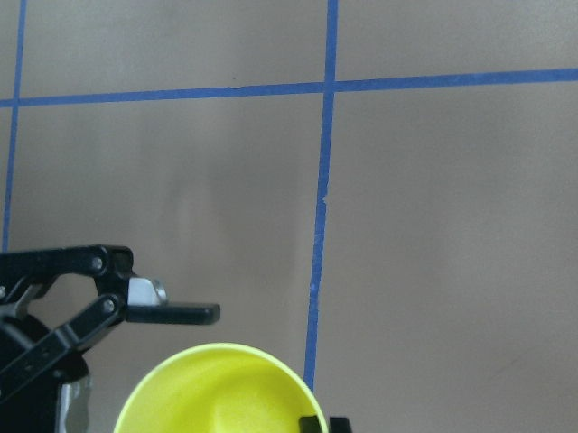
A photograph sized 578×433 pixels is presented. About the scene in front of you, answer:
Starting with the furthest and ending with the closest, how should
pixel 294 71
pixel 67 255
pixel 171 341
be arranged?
pixel 171 341 > pixel 294 71 > pixel 67 255

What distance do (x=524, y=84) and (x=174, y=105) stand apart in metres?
0.327

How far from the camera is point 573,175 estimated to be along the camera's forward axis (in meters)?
0.322

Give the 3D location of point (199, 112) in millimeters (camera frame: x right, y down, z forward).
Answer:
(-93, -106, 429)

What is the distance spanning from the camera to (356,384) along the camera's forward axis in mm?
368

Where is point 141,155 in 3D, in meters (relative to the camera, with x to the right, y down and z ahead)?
(-0.160, -0.064, 0.451)

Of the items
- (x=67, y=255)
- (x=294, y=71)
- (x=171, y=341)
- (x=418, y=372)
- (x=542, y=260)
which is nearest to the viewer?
(x=67, y=255)

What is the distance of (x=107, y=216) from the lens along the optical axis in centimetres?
46.3

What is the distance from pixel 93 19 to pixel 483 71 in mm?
423

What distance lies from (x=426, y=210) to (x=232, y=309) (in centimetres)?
20.6

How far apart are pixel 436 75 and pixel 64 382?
1.135 ft

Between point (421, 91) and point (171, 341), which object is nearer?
point (421, 91)

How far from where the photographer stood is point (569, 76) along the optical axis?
0.325 metres

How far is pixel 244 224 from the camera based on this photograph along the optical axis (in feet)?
1.342

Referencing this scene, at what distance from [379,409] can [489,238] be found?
0.173 m

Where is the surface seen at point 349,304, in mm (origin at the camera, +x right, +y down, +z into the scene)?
(54, 80, 373)

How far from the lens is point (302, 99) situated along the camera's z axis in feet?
1.292

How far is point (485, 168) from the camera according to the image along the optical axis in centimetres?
34.1

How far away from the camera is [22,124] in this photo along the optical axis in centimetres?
50.9

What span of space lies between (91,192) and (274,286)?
0.788ft

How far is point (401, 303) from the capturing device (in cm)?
35.8

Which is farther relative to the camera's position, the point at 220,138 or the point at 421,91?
the point at 220,138

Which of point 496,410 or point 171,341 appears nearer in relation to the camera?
point 496,410
